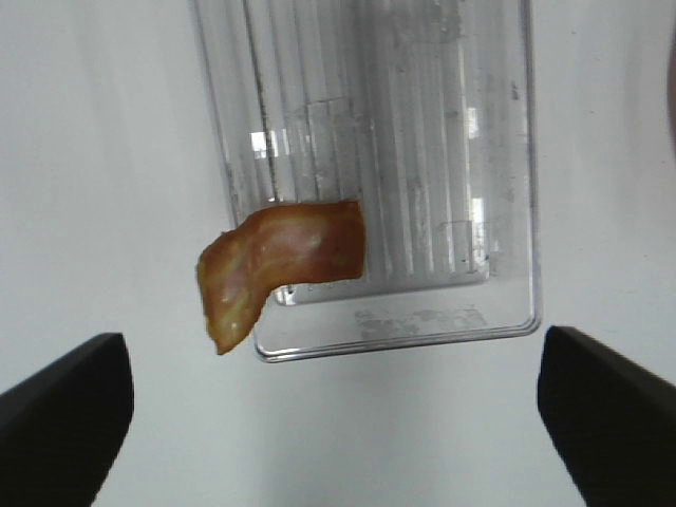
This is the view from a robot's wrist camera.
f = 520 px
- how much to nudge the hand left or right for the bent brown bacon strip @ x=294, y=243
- 0.020 m left
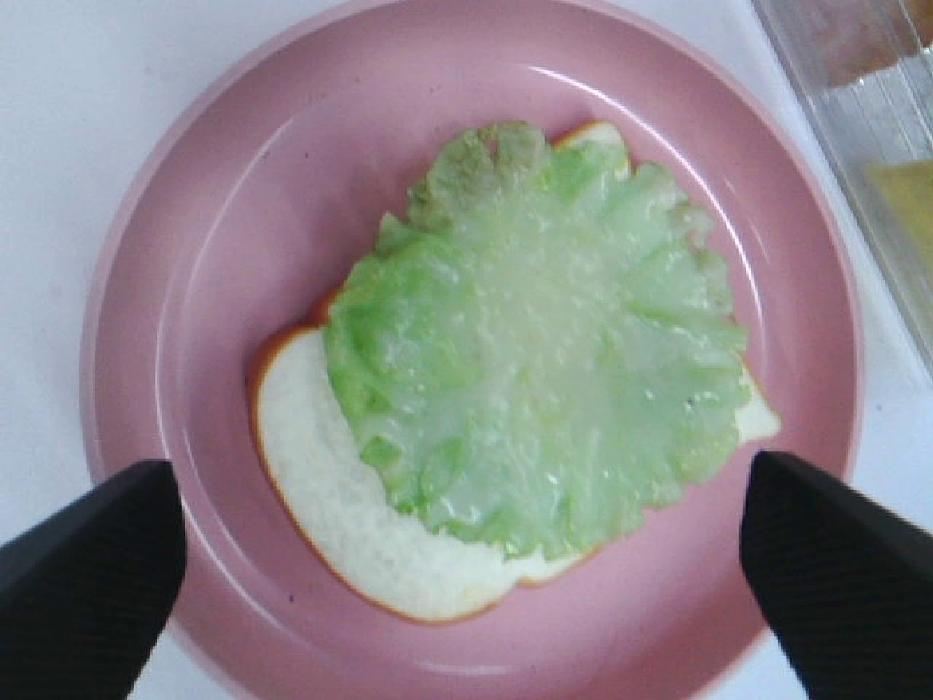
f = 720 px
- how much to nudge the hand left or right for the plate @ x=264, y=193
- 0.052 m left
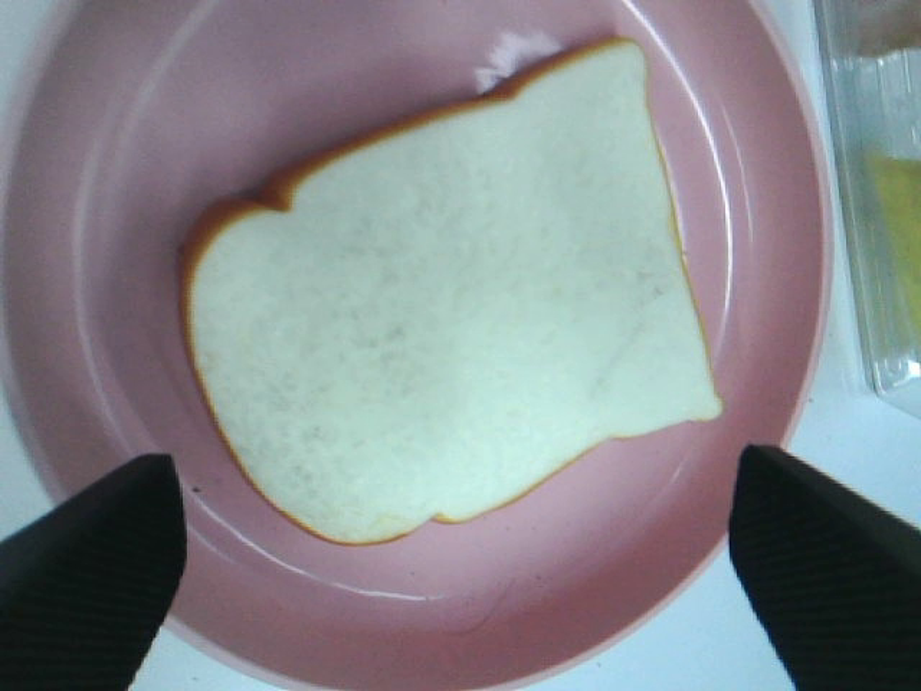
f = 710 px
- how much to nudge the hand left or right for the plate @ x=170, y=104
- 0.065 m left
